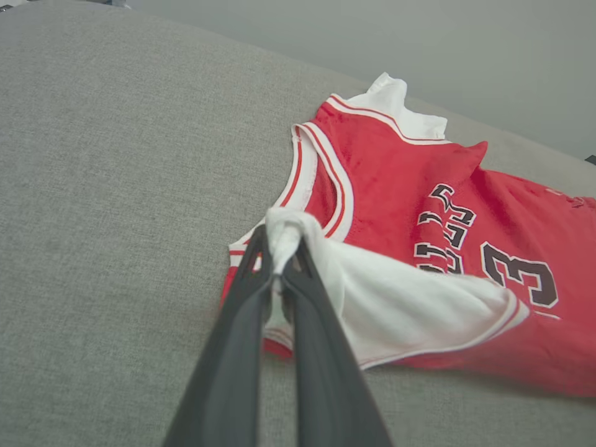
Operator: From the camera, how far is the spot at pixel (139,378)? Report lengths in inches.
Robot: 6 in
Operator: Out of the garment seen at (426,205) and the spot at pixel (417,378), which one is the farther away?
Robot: the garment seen at (426,205)
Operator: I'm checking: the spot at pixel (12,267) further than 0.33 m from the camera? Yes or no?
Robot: no
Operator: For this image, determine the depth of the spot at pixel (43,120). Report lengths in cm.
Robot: 21 cm
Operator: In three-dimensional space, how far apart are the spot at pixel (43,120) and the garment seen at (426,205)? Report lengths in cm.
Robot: 33 cm
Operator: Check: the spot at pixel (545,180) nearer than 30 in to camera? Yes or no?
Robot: yes
